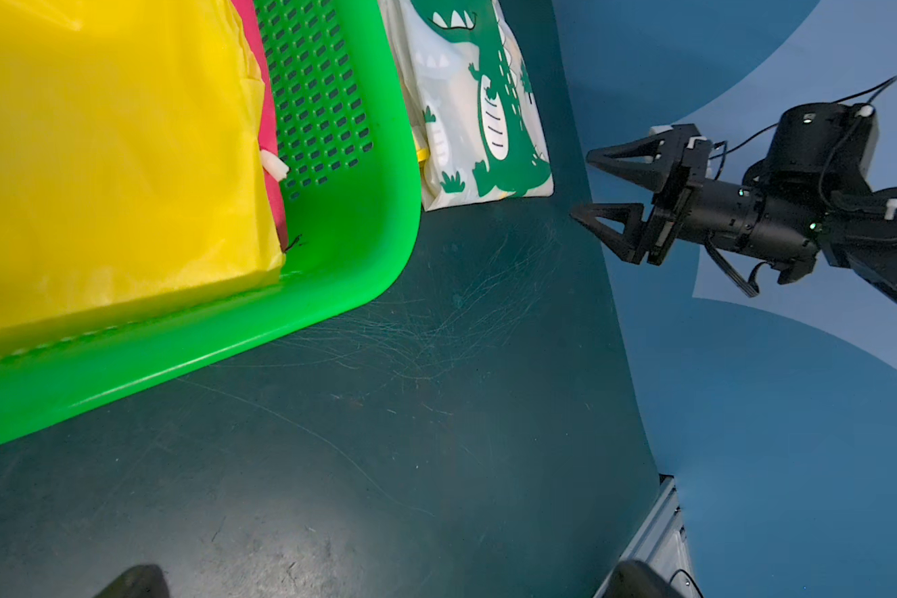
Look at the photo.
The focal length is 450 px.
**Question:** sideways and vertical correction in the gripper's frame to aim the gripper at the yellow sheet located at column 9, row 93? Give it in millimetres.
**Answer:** Move the gripper 119 millimetres to the left and 76 millimetres up.

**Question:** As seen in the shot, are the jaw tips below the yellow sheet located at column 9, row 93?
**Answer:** Yep.

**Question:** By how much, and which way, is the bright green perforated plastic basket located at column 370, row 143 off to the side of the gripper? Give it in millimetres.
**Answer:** 13 millimetres to the left.

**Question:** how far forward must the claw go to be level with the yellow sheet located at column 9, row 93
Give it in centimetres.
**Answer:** Around 8.9 centimetres forward.

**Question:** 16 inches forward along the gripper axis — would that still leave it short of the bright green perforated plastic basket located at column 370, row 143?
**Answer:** Nope.

